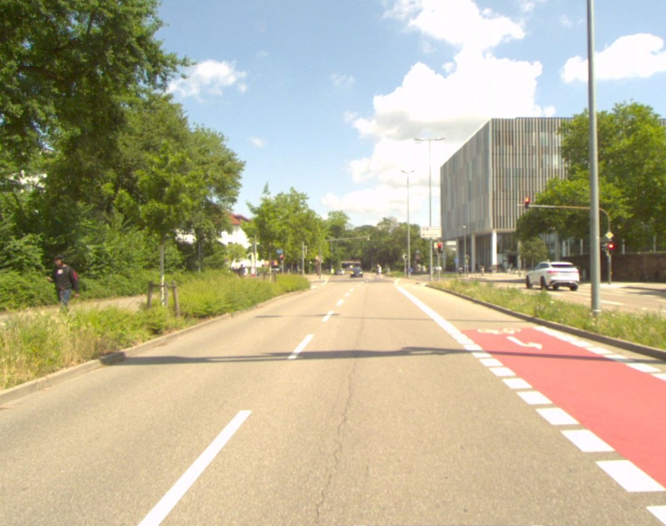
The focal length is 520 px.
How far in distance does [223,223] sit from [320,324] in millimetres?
23211

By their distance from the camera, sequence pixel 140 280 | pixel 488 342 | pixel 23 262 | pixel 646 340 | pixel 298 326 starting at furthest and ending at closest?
pixel 140 280 > pixel 23 262 > pixel 298 326 > pixel 488 342 > pixel 646 340

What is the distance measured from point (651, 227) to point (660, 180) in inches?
566

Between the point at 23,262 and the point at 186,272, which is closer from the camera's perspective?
the point at 23,262

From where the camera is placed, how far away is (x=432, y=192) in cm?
4364

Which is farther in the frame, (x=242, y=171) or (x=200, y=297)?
(x=242, y=171)

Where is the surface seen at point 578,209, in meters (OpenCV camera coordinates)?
(20.04, -4.29, 41.40)

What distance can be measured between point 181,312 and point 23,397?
7479 mm

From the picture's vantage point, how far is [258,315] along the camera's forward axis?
17773 mm

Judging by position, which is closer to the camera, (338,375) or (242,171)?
(338,375)

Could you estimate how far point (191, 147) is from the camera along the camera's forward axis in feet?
110

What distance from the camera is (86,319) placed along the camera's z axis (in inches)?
382

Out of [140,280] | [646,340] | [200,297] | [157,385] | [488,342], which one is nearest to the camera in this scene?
[157,385]

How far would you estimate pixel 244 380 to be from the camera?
25.5ft

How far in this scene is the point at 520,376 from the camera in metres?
7.18

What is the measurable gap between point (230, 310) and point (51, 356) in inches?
347

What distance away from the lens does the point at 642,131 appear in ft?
132

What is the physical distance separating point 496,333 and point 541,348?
2101 millimetres

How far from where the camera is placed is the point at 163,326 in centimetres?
1190

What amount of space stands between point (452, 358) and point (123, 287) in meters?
18.1

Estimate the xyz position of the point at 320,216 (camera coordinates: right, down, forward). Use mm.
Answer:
(-1588, -6366, 72703)

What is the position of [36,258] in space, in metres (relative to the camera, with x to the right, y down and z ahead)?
(-9.37, -0.13, 17.11)

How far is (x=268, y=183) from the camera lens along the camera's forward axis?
2742cm
